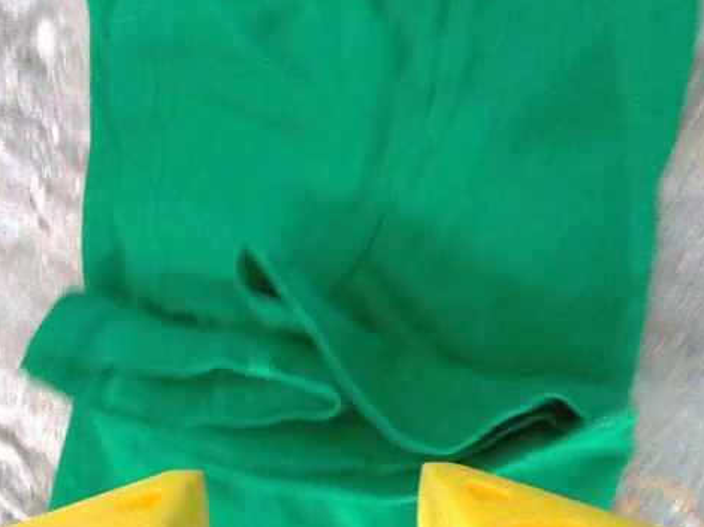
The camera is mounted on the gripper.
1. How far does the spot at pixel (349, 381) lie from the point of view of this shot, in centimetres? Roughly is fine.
around 17 cm
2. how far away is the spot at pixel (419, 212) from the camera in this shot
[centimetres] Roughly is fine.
around 19 cm
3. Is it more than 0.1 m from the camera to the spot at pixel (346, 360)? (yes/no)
yes
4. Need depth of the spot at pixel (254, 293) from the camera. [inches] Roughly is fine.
around 8 in
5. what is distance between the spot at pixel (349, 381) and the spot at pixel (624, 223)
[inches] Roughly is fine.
around 3 in
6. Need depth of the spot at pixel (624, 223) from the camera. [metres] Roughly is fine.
around 0.16 m
